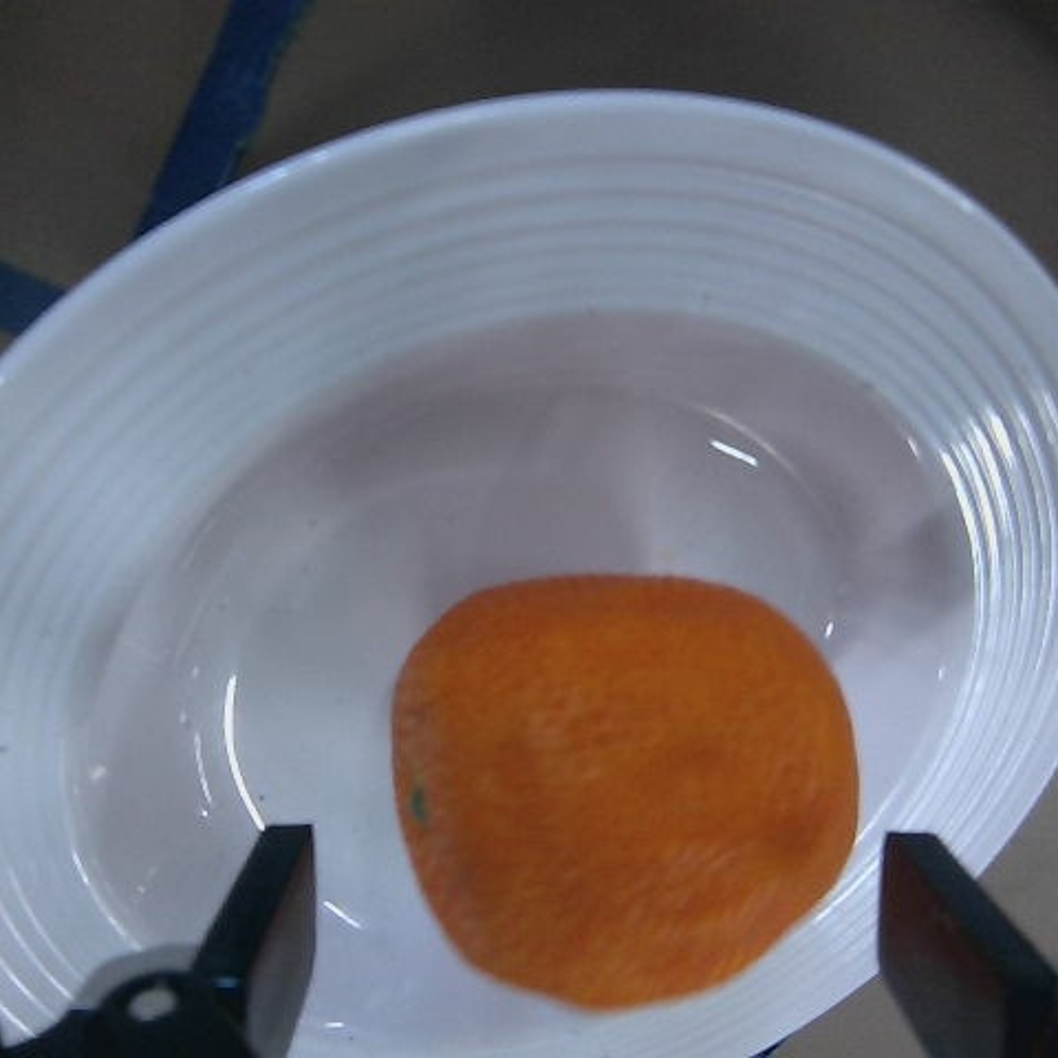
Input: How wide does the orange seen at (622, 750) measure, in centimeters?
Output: 7.8 centimeters or so.
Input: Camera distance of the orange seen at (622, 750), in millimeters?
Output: Approximately 159 millimeters.
